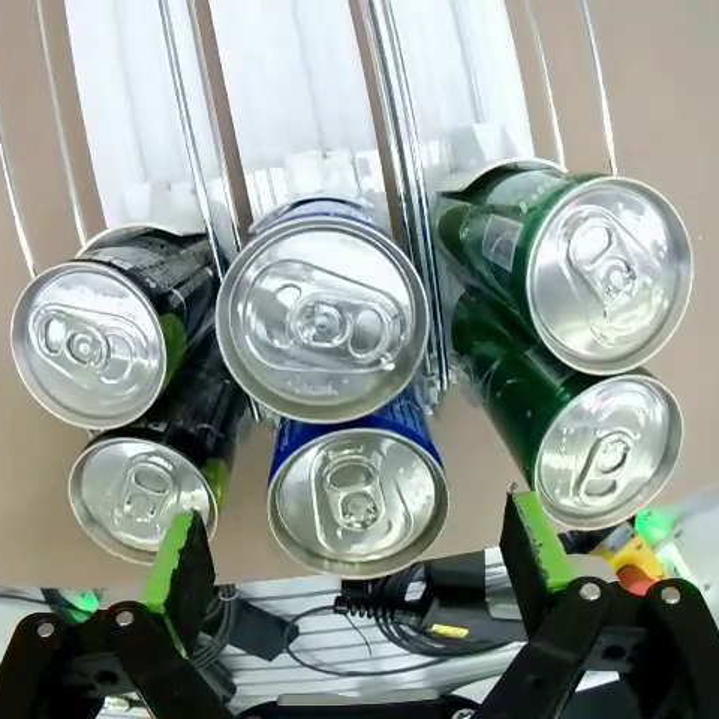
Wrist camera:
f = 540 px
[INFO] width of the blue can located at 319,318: 5.1 cm
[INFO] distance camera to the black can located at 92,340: 14.9 cm
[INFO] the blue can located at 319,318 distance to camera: 12.8 cm
